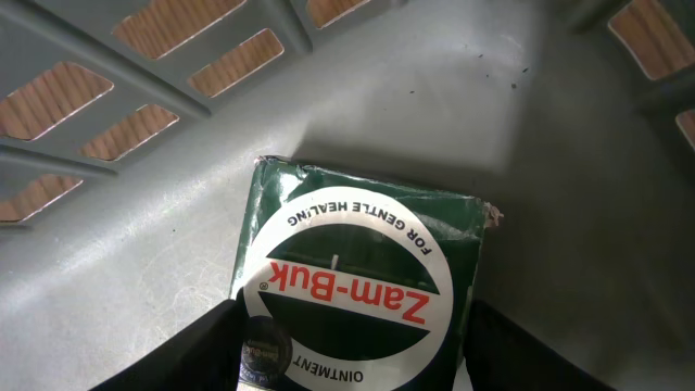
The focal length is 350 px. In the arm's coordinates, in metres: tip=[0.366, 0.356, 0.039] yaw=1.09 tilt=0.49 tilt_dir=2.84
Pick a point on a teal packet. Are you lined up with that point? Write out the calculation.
Teal packet: pixel (355, 266)
Spot straight below the gripper: (346, 321)
Gap right in the picture ≈ 0.003 m
Gap up in the picture ≈ 0.016 m
Picture right, in the arm's axes = (cos(yaw), sin(yaw)) = (cos(1.09), sin(1.09)) = (0.462, 0.887)
Picture up, in the arm's axes = (-sin(yaw), cos(yaw)) = (-0.887, 0.462)
Move = gap right × picture right + gap up × picture up = 0.003 × (0.462, 0.887) + 0.016 × (-0.887, 0.462) = (-0.013, 0.010) m
Goal = tip + move = (0.366, 0.356) + (-0.013, 0.010) = (0.353, 0.366) m
Distance to move = √((-0.013)² + 0.010²) = 0.016 m
Lined up (within 0.02 m)? 0.016 < 0.02, so yes
